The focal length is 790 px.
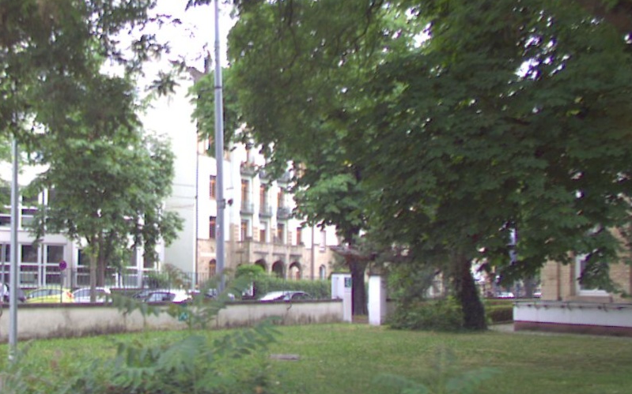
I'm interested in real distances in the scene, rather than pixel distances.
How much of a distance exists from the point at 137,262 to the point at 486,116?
162 feet

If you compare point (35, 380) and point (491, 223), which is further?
point (491, 223)

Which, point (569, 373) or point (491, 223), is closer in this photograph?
point (569, 373)

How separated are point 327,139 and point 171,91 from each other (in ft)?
8.33

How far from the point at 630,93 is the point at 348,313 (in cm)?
1779

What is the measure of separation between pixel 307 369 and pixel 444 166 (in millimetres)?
3328

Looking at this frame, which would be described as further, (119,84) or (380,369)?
(380,369)

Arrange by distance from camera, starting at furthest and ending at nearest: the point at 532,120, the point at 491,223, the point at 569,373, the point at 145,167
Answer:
the point at 145,167, the point at 532,120, the point at 491,223, the point at 569,373

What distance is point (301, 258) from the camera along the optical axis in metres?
76.2

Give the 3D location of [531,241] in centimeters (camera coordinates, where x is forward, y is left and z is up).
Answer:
(1142, -276, -60)

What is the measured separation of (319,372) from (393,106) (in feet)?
13.8

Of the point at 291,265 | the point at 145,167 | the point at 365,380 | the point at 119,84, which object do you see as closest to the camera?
the point at 119,84

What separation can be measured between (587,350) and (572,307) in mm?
8526

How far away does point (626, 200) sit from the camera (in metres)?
11.5

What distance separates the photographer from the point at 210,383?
9.18 m

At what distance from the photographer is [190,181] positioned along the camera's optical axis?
213ft

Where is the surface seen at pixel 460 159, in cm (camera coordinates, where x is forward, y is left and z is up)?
(1259, -205, 52)

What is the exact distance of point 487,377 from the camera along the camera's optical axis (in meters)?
10.3

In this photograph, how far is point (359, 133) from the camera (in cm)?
1393

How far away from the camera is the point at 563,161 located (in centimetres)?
1220

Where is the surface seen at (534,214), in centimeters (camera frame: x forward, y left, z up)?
(1169, -285, -26)

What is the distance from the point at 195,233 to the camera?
212 ft

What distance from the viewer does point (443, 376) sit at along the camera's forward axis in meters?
10.1
